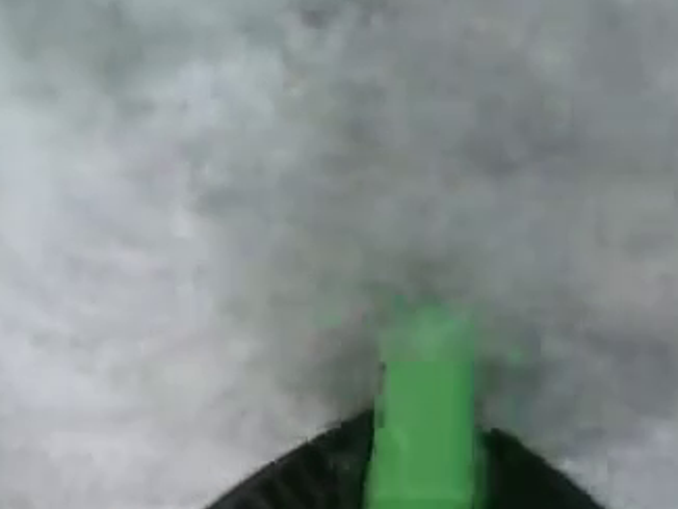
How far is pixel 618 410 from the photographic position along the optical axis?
113 mm

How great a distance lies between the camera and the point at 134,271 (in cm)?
11.2

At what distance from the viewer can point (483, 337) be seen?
11.1cm

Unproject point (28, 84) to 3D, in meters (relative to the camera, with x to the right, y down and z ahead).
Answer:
(-0.032, -0.018, 0.104)

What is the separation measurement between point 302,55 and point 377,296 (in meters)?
0.03

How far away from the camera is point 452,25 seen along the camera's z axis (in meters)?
0.09

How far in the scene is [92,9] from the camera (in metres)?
0.10

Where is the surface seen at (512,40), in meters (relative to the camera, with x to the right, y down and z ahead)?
(0.017, -0.021, 0.094)

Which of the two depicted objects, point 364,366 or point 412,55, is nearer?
point 412,55

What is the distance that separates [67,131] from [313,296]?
0.03m

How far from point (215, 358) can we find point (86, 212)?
2.3 centimetres

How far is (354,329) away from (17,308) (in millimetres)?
40

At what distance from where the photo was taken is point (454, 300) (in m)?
0.11

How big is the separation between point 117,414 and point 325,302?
0.107 feet

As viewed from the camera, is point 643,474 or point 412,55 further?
point 643,474

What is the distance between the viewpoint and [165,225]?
10.9 cm

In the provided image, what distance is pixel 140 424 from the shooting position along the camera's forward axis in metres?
0.12

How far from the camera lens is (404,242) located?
10.6 cm

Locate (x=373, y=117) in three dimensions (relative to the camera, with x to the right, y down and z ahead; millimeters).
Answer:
(4, -14, 99)
